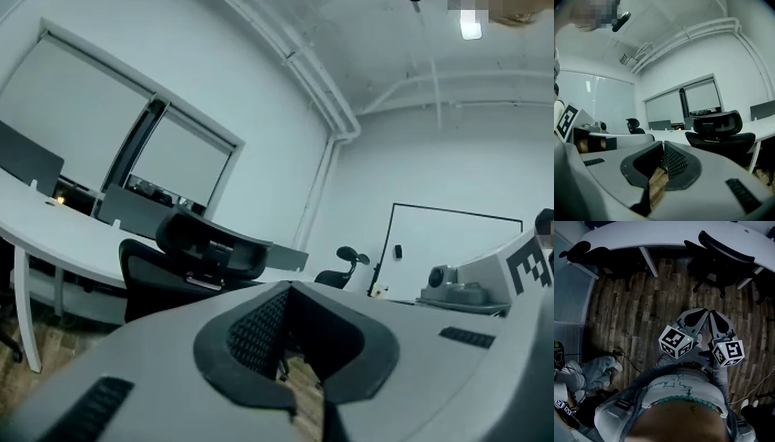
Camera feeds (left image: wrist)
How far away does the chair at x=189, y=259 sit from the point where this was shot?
Depth: 0.4 meters.

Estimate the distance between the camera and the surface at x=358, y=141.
Maybe 2.2 meters.

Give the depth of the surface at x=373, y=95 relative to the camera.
Roughly 1.9 meters.

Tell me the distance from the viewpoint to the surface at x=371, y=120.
Maybe 2.1 meters.

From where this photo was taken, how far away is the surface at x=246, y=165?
It's roughly 1.5 meters from the lens.

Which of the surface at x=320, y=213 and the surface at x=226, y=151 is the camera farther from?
The surface at x=320, y=213 is further.

